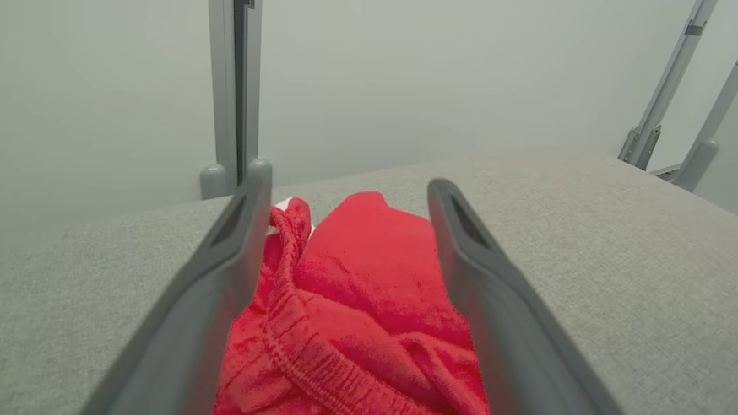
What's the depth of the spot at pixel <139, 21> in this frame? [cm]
39.4 centimetres or so.
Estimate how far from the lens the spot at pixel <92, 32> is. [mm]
Depth: 380 millimetres.
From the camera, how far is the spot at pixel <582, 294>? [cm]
Depth: 29.9 centimetres.
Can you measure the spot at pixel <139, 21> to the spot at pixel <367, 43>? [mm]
They're about 270 millimetres apart.
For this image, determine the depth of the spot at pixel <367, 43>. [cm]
The depth is 53.1 centimetres.
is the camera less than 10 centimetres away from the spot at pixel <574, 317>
no
